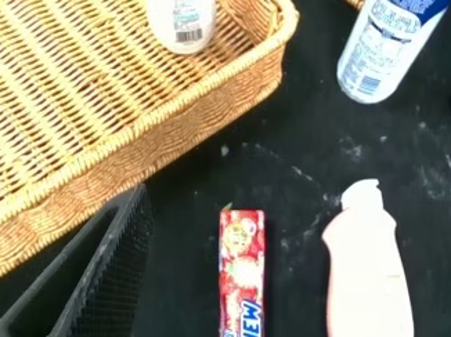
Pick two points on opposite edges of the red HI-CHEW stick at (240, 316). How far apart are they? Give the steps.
Actual span ~ 2.7 cm
Opposite edges: (220, 316), (263, 316)
Apparent span = 263 - 220 = 43 px
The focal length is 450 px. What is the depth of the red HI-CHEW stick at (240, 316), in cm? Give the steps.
Distance from the camera = focal length * actual span / apparent span = 450 * 2.7 / 43 = 28.3 cm
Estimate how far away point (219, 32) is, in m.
0.356
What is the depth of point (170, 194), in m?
0.316
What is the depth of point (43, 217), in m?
0.261
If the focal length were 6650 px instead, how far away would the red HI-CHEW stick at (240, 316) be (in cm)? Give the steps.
Distance from the camera = focal length * actual span / apparent span = 6650 * 2.7 / 43 = 417.6 cm
